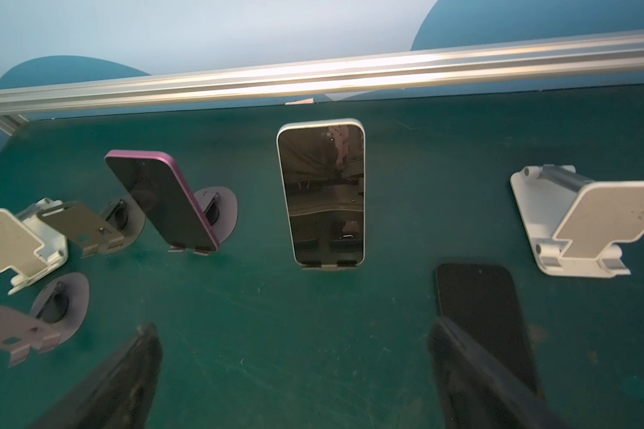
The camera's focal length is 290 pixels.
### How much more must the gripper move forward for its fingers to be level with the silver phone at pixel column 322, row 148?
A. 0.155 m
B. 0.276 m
A.

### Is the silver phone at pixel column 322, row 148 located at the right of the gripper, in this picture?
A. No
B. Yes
B.

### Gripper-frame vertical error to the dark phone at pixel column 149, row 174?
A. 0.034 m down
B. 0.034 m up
A.

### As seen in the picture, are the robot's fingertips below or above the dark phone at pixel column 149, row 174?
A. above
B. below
B.

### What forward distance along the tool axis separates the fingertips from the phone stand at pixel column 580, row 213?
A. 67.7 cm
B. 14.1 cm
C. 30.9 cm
B.

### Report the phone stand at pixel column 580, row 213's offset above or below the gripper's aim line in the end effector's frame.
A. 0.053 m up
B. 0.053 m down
B.

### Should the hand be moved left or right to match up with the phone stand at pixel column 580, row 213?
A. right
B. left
A.

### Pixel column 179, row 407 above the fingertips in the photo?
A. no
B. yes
A.

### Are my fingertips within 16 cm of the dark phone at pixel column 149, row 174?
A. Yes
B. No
B.

